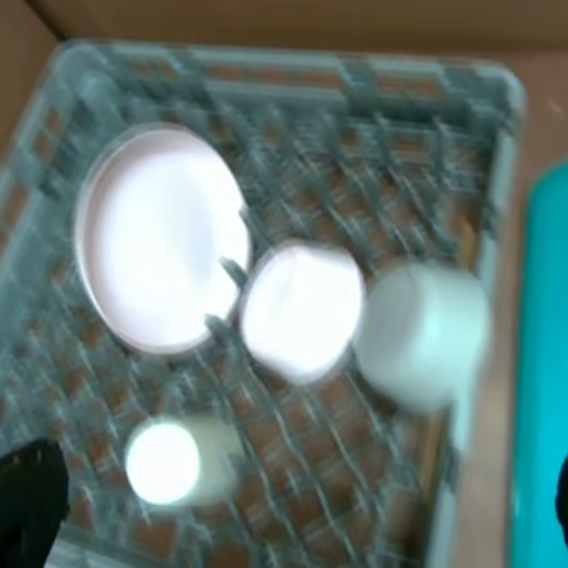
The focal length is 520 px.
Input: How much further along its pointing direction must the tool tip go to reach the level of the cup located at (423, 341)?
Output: ~9.0 in
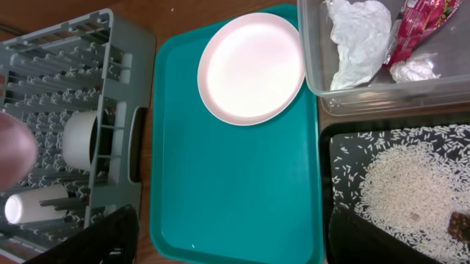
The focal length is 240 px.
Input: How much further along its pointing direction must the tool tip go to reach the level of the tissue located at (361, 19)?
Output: ~10.5 in
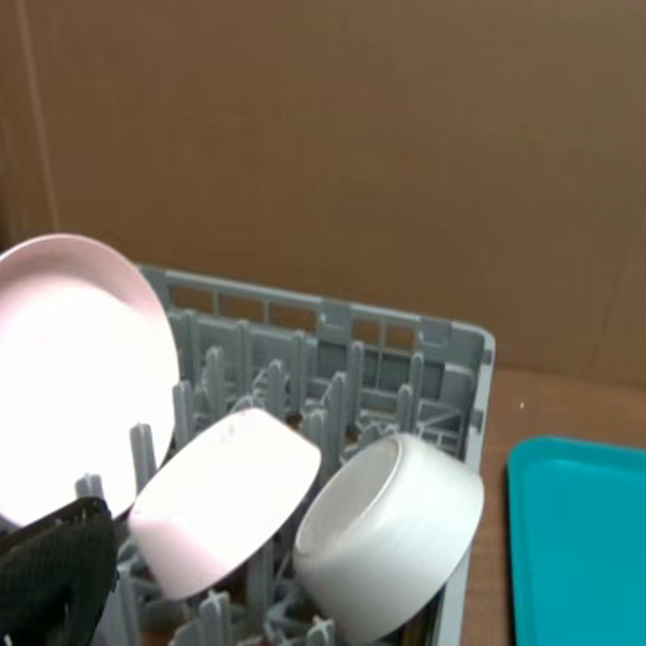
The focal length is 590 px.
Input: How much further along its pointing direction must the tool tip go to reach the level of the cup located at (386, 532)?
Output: ~5.5 in
